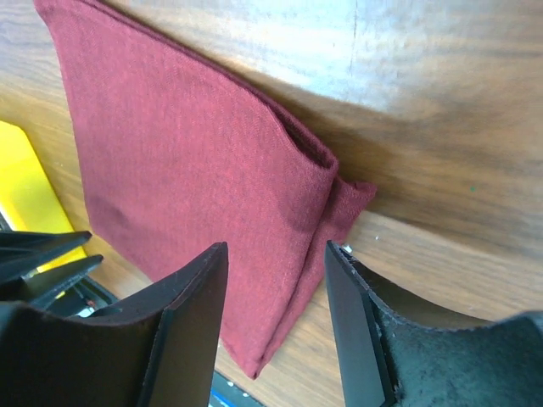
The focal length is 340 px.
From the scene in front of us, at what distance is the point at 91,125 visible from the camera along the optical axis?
27.9 centimetres

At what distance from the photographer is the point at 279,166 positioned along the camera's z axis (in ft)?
0.581

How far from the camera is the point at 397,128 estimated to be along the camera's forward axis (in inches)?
5.40

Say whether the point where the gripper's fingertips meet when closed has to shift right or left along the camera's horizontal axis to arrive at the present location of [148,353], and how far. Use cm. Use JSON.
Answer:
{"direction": "left", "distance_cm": 2.2}

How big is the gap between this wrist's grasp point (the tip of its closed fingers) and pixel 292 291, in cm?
7.1

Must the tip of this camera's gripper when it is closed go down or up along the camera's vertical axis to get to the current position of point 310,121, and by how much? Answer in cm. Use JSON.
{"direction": "up", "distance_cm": 5.9}

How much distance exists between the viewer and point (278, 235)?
202 mm

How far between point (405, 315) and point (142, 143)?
0.235 meters

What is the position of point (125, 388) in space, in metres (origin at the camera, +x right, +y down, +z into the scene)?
(-0.027, 0.031, 0.058)

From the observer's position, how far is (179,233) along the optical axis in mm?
281

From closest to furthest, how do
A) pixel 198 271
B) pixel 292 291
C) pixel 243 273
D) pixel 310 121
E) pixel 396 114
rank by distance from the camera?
pixel 198 271 < pixel 396 114 < pixel 310 121 < pixel 292 291 < pixel 243 273

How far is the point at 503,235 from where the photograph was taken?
13.4 cm

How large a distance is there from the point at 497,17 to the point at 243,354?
0.295 metres

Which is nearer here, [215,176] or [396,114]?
[396,114]

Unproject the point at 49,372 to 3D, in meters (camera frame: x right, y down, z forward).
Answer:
(-0.028, 0.020, 0.040)

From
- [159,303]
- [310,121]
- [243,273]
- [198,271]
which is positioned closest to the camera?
[159,303]

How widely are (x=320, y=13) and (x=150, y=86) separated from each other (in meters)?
0.128

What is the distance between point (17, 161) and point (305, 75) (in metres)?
0.395

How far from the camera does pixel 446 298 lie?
16.6cm

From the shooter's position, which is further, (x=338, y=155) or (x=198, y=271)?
(x=338, y=155)

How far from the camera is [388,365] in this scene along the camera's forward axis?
65mm

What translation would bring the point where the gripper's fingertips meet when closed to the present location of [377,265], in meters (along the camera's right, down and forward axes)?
(0.055, 0.013, 0.031)

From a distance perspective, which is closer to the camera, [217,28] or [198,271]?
[198,271]

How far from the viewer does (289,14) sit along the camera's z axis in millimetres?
139

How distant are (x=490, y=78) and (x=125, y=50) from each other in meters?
0.201

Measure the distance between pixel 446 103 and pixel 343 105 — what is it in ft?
0.137

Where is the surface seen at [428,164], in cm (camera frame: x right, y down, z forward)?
(6.2, -1.9, 13.7)
